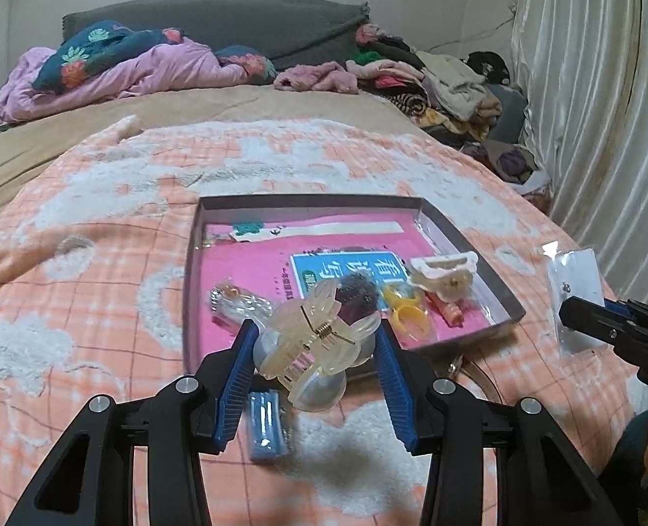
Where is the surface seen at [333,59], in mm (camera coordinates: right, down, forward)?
(73, -1351, 1694)

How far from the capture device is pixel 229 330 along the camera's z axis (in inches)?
9.31

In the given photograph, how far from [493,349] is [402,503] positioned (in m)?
0.177

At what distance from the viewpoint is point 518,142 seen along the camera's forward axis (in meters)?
1.610

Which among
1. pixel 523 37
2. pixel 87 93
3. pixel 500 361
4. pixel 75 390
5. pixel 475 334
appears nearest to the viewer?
pixel 75 390

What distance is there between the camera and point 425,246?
0.380 meters

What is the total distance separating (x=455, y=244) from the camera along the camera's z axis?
35.5 centimetres

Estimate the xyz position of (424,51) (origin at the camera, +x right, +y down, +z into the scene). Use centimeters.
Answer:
(78.0, -159.7, 181.5)

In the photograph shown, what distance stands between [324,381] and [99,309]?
9.41 inches

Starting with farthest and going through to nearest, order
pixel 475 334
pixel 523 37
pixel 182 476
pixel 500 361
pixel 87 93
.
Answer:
pixel 523 37 > pixel 87 93 > pixel 500 361 > pixel 475 334 > pixel 182 476

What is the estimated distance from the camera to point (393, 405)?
8.5cm

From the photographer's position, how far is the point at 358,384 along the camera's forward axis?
22.1 cm

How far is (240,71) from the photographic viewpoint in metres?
1.213

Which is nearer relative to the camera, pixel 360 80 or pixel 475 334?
pixel 475 334

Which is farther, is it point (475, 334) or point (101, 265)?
point (101, 265)

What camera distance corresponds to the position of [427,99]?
149.6cm

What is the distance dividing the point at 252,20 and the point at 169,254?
6.380 feet

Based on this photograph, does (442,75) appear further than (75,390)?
Yes

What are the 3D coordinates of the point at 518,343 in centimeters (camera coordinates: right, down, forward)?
(20.8, 8.6, 26.9)

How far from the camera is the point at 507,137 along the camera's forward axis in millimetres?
1596

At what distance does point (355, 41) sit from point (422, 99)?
0.689 m

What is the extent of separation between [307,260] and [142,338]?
0.586 ft

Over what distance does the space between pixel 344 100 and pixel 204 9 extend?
124.4 cm
